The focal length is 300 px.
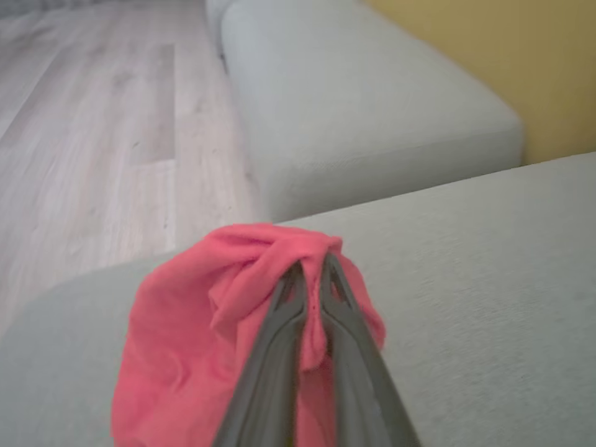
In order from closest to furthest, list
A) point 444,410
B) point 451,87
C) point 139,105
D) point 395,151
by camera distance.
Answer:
1. point 444,410
2. point 395,151
3. point 451,87
4. point 139,105

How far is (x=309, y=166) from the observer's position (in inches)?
22.14

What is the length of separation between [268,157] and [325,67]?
0.303 metres

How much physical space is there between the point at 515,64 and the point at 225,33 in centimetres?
100.4

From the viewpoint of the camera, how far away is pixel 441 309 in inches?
11.96

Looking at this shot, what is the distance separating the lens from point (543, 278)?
0.319 meters

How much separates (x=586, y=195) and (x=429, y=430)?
42.1 centimetres

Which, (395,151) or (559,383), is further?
(395,151)

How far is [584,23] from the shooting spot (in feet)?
1.711

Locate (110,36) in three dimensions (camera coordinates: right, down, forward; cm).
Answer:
(-126.0, -125.9, 209.2)

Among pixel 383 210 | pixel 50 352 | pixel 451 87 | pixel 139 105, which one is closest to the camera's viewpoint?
pixel 50 352

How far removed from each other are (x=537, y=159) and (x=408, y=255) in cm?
55.7

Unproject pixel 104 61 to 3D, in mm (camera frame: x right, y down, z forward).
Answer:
(-1121, -940, 1806)

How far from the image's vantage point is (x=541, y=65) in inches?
24.20

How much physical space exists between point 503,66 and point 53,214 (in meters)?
1.340

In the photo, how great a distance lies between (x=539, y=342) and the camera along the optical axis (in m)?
0.273

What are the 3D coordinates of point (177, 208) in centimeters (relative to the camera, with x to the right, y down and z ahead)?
(-37.7, -4.5, 97.0)

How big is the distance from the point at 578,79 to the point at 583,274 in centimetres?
46.7

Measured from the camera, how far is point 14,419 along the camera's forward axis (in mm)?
273

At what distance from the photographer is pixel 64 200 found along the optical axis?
1.017 m

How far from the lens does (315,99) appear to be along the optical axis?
65.5cm

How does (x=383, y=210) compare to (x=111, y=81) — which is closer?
(x=383, y=210)
